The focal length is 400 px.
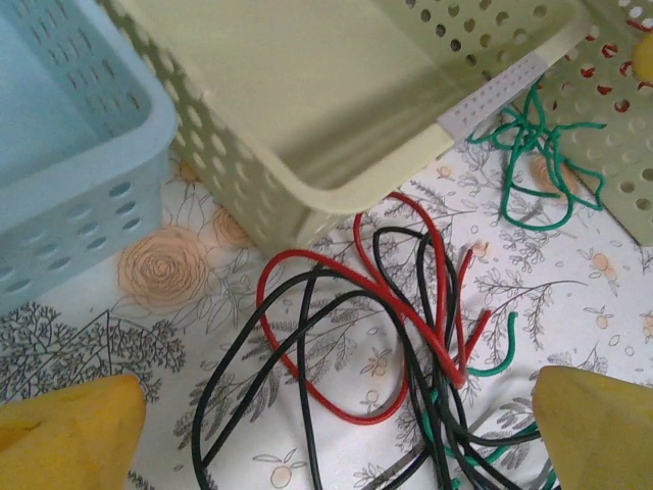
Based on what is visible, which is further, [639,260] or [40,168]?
[639,260]

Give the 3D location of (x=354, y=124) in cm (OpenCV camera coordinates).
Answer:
(1.5, -7.4, 24.1)

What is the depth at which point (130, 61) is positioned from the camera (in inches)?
4.72

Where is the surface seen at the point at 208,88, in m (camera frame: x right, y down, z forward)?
(-0.038, -0.049, 0.123)

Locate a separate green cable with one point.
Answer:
(552, 139)

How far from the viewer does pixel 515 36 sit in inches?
9.33

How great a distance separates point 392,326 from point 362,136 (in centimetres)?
11.4

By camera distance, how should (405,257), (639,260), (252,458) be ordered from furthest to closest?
(639,260)
(405,257)
(252,458)

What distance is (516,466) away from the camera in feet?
0.626

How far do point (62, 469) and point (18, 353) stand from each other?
0.370ft

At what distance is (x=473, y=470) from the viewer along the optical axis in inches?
7.02

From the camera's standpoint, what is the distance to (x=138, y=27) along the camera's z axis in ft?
0.421

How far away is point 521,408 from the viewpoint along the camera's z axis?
20.3 centimetres

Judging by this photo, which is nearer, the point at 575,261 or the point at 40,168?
the point at 40,168

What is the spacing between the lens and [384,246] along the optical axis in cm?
21.8

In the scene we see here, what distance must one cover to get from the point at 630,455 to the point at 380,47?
0.891ft

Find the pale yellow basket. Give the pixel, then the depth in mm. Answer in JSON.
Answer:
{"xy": [306, 195], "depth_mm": 119}

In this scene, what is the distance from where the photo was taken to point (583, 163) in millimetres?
274

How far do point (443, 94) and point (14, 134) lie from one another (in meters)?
0.249
